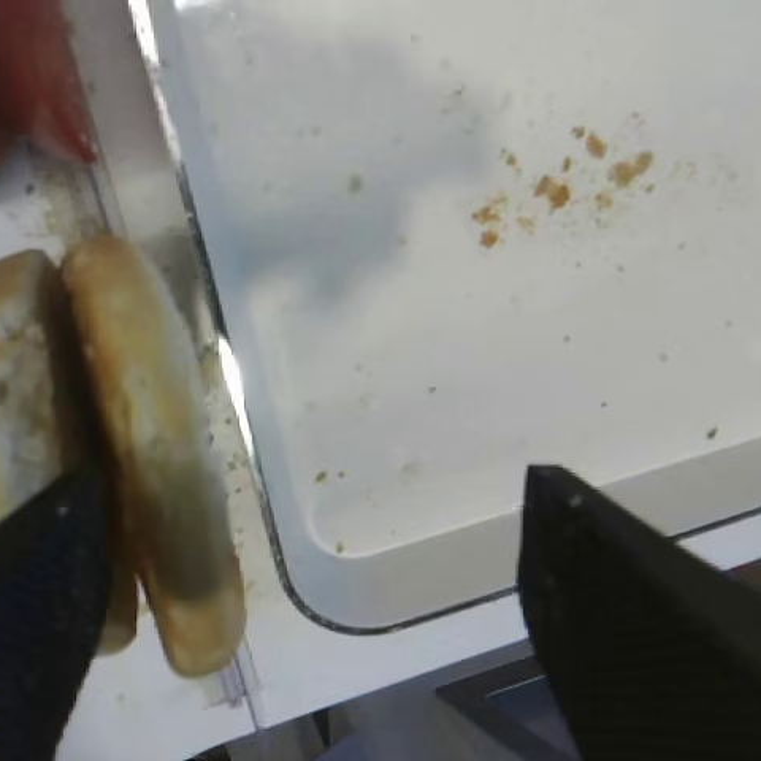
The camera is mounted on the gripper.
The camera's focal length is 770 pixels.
> How should I move — left/right, up/down — so the gripper aims at the upright bun halves near (143, 446) in cm? Count right and up as positive.
-2.7, 1.0
> State the lateral offset of the tray near (436, 573) with respect to the gripper tips. Report lengths in cm. Count right as positive.
3.8
> how far forward must the claw go to be level with the upright bun halves near (143, 446)
Report lengths in cm.
0.6
> Work out whether, in its camera frame, the gripper shifts up or down to point straight at the tray near (436, 573).
down
> How far forward must the end effector still travel before its fingertips draw even with the tray near (436, 573) in cm?
9.3
